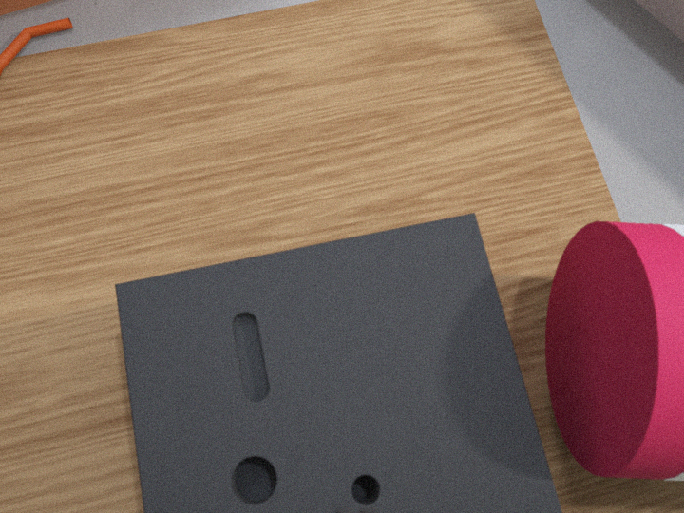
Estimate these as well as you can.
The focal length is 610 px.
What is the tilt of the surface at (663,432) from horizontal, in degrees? 40
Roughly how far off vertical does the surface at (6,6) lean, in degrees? 0
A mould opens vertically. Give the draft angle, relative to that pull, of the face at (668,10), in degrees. 0
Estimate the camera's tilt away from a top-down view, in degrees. 16
